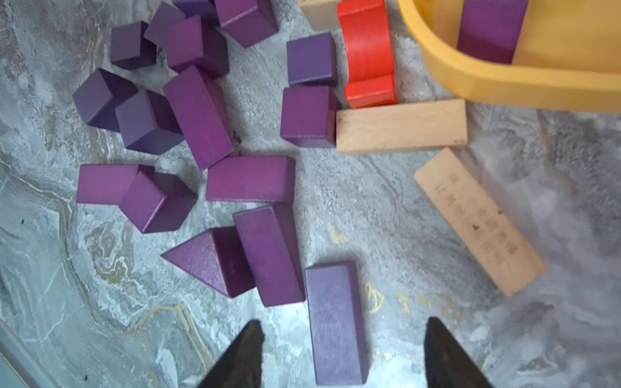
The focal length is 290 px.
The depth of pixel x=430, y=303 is 17.1cm.
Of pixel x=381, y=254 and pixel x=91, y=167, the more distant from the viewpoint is pixel x=91, y=167.
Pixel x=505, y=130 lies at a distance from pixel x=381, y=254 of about 10.0cm.
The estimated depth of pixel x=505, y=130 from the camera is 15.8cm.
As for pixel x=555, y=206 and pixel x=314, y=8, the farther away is pixel x=314, y=8.
